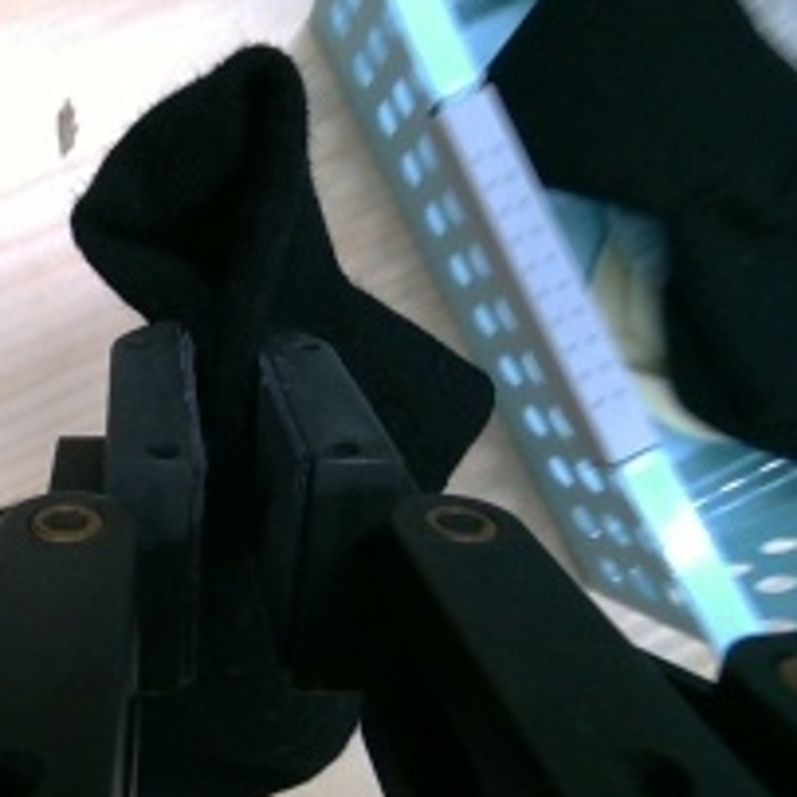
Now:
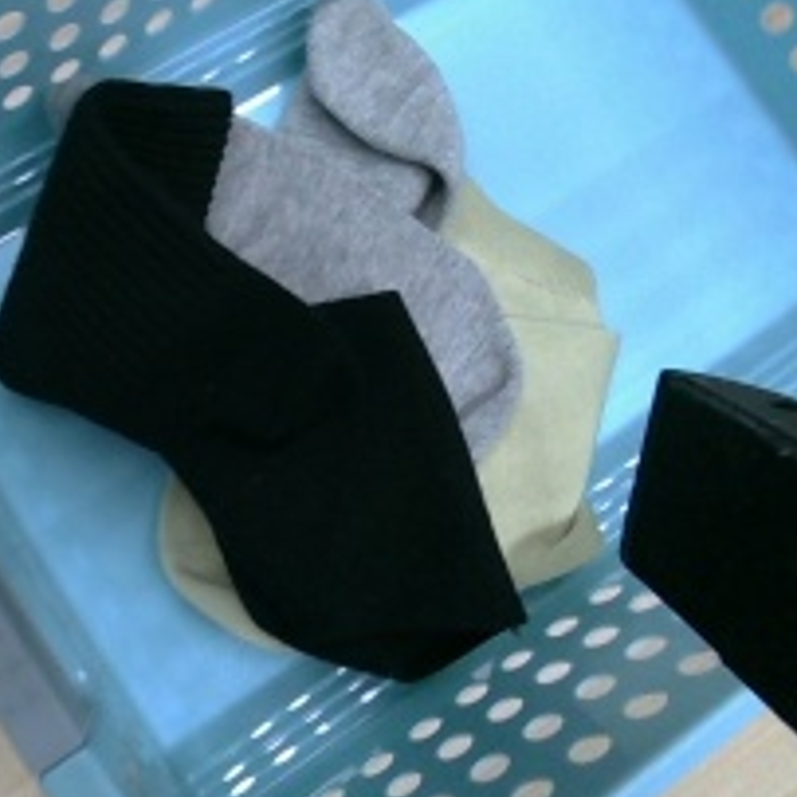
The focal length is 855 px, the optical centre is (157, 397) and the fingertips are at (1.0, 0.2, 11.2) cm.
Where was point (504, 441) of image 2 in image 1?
out of view
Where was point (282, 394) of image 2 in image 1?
[790, 180]
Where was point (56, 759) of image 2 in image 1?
[636, 451]
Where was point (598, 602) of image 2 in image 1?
out of view
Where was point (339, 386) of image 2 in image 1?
out of view
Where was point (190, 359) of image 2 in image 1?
[712, 135]
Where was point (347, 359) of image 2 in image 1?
out of view
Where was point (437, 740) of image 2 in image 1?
out of view
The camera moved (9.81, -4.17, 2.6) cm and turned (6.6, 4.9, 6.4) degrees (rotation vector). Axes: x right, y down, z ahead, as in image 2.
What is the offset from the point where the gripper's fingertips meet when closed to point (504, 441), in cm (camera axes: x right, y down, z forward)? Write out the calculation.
Same point in image 1: out of view, so can't triangulate
Depth: about 22.8 cm
Right of the camera = (x - centre x) * depth / focal length = (504 - 157) * 22.8 / 855 = 9.3 cm
Down from the camera = (y - centre y) * depth / focal length = (441 - 397) * 22.8 / 855 = 1.2 cm
Offset = (right, down, depth) - fingertips = (9.3, 1.2, 22.8) - (1.0, 0.2, 11.2) = (8.3, 1.0, 11.6) cm
Between the fingers? no
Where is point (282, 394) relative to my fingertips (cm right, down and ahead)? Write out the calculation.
Same point in image 1: (790, 180)
Lens distortion: small
Without the rotation = (790, 180) rotated by (-6.6, -4.9, -6.4) degrees = (649, 232)
Parallax in x = 649 - 282 = 367 px
Pixels from centre = 649 - 157 = 492 px
Depth = (focal length * move right - pixels from centre * move ahead) / parallax = (855 * 9.81 - 492 * 2.6) / 367 = (8387.55 - 1279.2) / 367 = 7108.35 / 367 = 19.4 cm
Right of the camera = (x - centre x) * depth / focal length = (282 - 157) * 19.4 / 855 = 2.8 cm
Down from the camera = (y - centre y) * depth / focal length = (394 - 397) * 19.4 / 855 = -0.1 cm
Offset = (right, down, depth) - fingertips = (2.8, -0.1, 19.4) - (1.0, 0.2, 11.2) = (1.8, -0.3, 8.2) cm
Between the fingers? no
